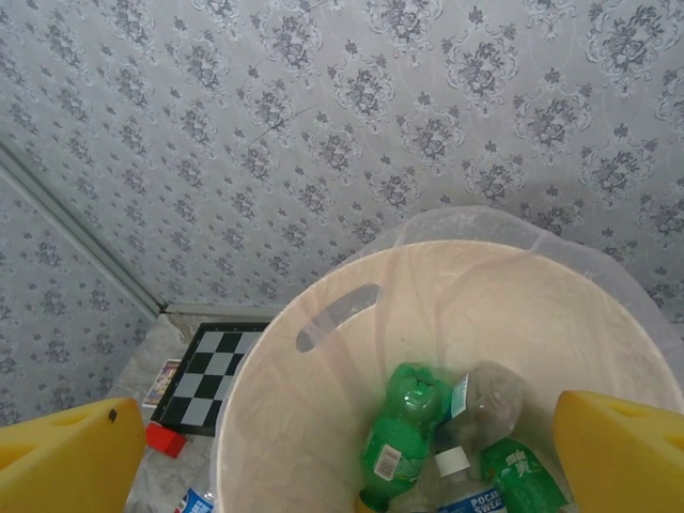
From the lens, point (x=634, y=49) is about 336 millimeters away.
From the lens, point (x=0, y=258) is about 664 millimeters away.
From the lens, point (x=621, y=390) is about 266 millimeters away.
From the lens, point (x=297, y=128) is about 487 millimeters away.
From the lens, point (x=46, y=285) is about 725 millimeters away.
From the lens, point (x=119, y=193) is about 679 millimeters away.
